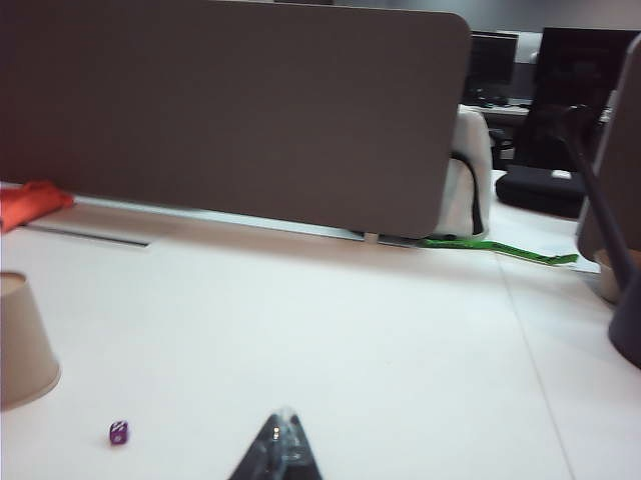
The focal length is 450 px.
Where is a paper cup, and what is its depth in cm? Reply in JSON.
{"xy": [30, 364], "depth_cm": 37.1}
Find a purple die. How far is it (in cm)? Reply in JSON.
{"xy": [118, 430], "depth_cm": 33.8}
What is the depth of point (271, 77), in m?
0.666
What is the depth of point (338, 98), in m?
0.658
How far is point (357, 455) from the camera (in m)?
0.344
